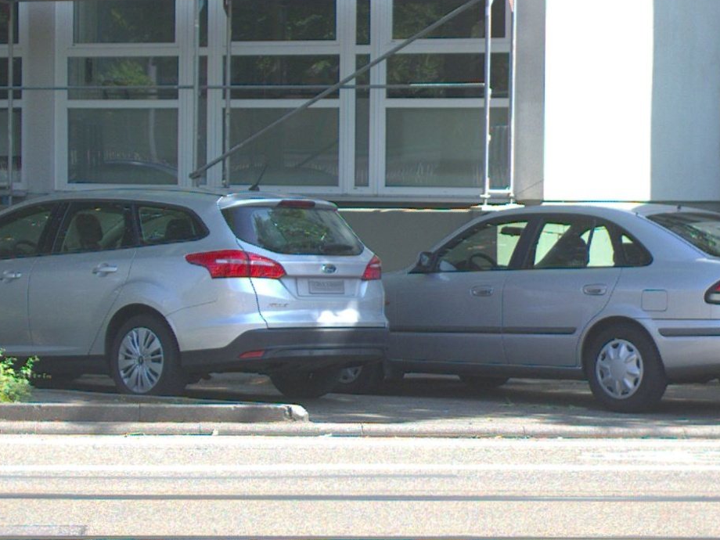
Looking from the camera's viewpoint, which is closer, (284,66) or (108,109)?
(108,109)

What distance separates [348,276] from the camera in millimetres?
18156

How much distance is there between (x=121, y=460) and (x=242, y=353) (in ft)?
10.2

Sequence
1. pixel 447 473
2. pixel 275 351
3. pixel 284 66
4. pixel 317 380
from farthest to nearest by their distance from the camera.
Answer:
pixel 284 66, pixel 317 380, pixel 275 351, pixel 447 473

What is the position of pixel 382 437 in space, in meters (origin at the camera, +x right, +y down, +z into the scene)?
(0.14, 1.03, 16.59)

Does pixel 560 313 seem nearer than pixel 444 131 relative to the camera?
Yes

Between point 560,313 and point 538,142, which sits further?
point 538,142

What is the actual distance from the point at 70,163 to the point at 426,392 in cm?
890

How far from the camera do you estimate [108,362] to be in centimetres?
1859

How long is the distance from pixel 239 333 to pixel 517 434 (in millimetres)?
2166

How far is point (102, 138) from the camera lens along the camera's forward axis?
28.6 m

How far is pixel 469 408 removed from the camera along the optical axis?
732 inches

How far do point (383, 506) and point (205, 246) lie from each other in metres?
5.76

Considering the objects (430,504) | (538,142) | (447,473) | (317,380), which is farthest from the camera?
(538,142)

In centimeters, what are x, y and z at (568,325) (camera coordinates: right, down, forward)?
(145, 38, 1869)

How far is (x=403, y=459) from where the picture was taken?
14.9 m

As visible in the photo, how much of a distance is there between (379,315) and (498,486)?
4.92 metres

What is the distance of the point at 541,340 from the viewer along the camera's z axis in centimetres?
1892

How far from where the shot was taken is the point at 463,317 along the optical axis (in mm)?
19334

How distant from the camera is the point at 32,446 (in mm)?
15715

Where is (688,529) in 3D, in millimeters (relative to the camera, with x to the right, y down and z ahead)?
(1441, 1131, 11777)

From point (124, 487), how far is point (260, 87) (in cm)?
1944

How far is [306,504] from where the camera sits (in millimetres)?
12631
